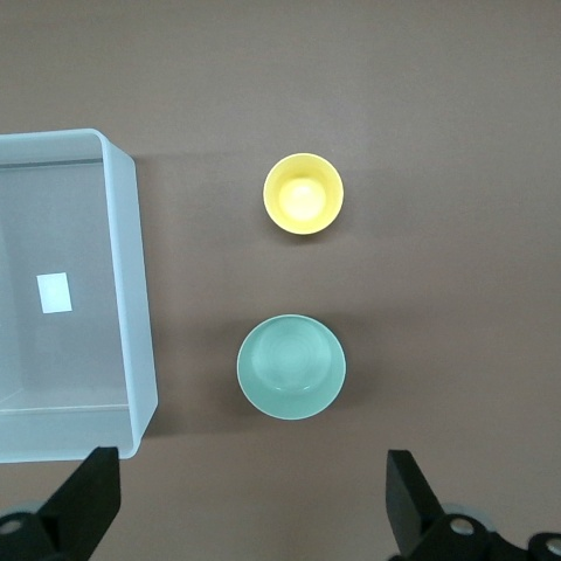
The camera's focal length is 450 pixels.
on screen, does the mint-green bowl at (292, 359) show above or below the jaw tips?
above
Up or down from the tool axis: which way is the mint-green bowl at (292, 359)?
down
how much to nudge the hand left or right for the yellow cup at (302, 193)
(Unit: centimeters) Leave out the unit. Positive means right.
3.0
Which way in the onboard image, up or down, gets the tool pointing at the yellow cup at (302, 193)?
up
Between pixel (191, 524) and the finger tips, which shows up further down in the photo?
pixel (191, 524)
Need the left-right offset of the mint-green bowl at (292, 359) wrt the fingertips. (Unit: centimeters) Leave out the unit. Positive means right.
2.0
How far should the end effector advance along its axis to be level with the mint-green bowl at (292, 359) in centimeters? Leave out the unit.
37.7
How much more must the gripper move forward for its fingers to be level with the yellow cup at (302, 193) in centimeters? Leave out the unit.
35.7
